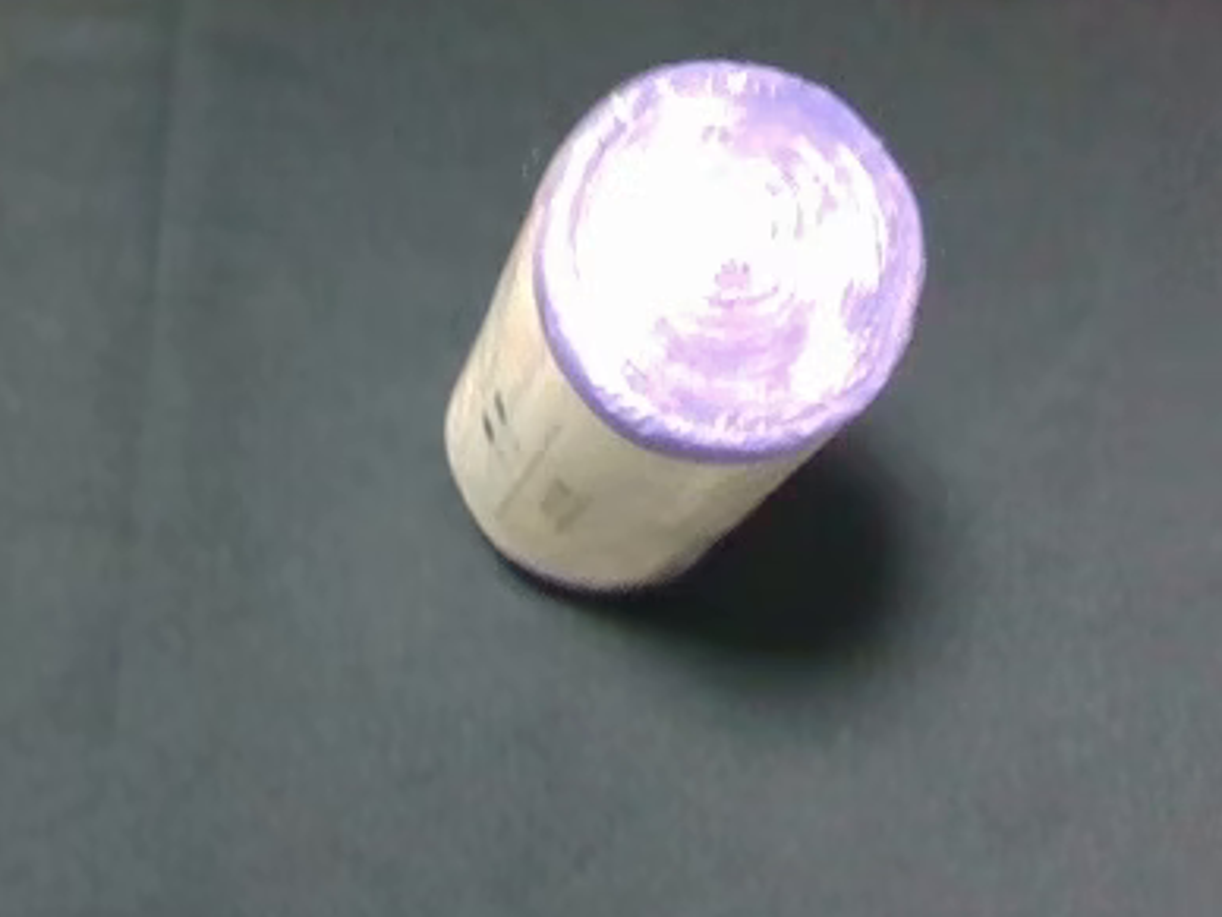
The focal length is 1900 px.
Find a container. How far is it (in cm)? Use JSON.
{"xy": [678, 335], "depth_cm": 29.9}
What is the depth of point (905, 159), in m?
0.431
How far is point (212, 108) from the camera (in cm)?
41.7
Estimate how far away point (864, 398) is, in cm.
30.0
